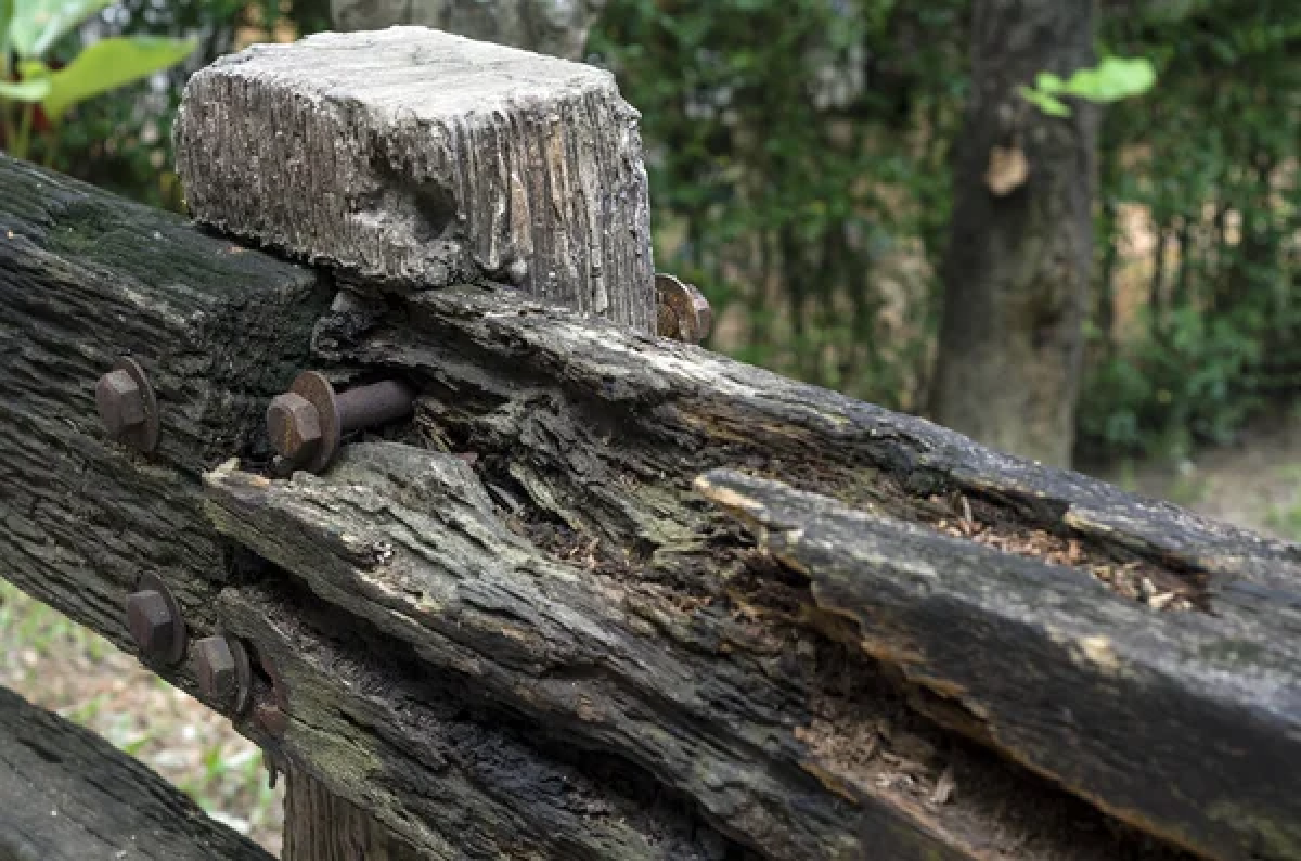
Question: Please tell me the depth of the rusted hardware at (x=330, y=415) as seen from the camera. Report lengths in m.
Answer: 0.84

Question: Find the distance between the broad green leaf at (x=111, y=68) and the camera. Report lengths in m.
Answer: 1.92

